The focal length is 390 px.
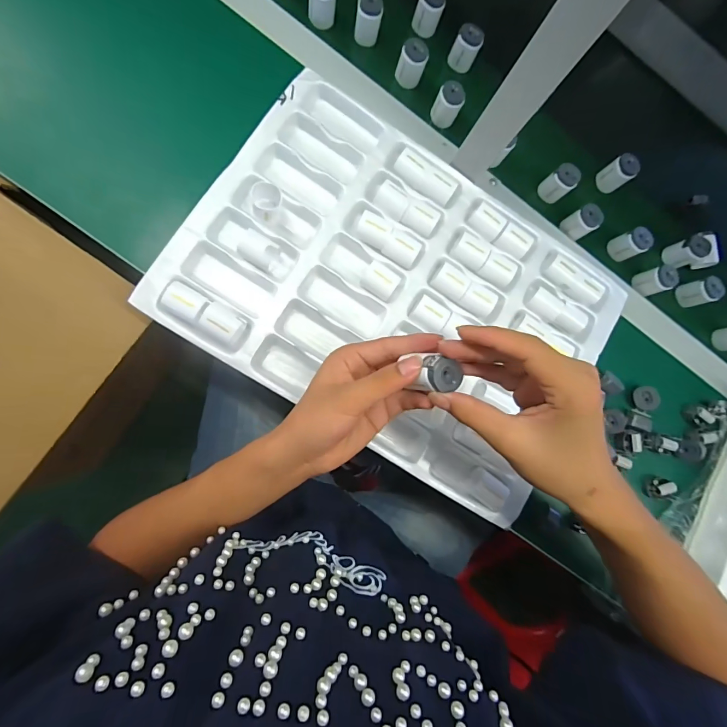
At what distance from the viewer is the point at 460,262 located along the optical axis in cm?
43.3

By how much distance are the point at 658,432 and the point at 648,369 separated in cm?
7.7

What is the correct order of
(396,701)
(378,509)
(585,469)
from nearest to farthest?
(396,701) < (585,469) < (378,509)

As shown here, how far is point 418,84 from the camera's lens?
477 mm

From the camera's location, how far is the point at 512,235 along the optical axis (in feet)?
1.426

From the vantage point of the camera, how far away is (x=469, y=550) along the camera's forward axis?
57.8 cm

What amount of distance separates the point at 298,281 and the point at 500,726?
37.8 centimetres

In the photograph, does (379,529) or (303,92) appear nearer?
(303,92)

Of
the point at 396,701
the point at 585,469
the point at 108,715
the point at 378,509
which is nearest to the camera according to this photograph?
the point at 108,715

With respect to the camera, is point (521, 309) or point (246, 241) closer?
point (246, 241)

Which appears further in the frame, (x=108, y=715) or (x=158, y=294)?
(x=158, y=294)

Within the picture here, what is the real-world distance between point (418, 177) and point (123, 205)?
32.1cm

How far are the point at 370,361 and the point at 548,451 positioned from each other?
0.148 metres

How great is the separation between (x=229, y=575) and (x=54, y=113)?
488 millimetres

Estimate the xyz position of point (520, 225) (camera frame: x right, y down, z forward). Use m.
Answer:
(0.179, -0.158, 0.442)

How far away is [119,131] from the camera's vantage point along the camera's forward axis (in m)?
0.422

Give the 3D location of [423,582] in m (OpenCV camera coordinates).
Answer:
(0.060, 0.220, 0.389)

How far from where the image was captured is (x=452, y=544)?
553 mm

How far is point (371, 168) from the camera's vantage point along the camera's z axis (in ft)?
1.387

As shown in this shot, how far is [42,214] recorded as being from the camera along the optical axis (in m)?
0.384

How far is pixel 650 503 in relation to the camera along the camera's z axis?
0.460 metres

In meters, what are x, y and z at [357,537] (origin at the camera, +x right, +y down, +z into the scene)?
(-0.006, 0.186, 0.413)

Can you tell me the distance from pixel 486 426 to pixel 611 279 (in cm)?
31.1
